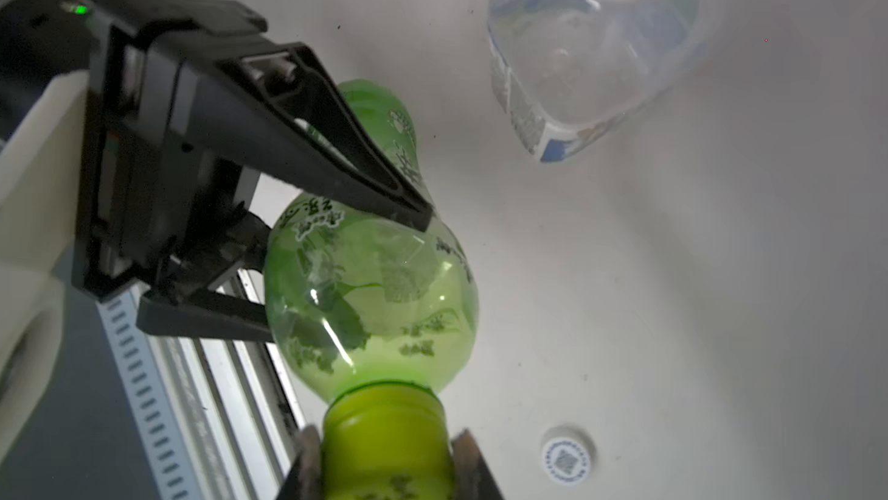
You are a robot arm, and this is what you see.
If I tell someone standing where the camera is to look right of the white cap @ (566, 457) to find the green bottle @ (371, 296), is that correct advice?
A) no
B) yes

A)

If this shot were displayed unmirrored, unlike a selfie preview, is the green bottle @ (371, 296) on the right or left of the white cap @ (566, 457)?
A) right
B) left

B)

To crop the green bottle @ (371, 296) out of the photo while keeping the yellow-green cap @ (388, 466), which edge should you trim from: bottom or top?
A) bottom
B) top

B)

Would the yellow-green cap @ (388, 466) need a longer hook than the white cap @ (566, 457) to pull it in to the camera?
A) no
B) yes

A)

